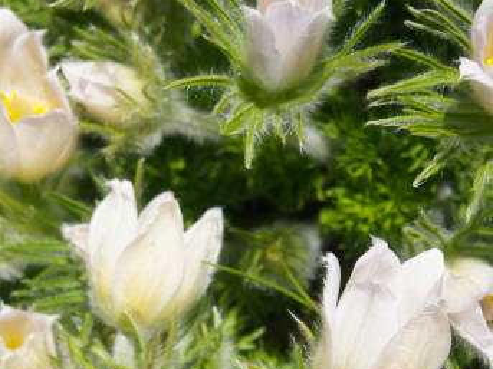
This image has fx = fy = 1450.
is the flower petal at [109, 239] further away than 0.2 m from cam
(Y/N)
Y
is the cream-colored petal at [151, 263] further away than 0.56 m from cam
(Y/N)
N
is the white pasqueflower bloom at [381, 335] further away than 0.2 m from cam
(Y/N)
Y
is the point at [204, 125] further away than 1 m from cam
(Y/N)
N
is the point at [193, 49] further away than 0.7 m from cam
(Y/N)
N
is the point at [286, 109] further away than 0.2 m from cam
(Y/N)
Y
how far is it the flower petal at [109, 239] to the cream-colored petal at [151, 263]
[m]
approx 0.014 m
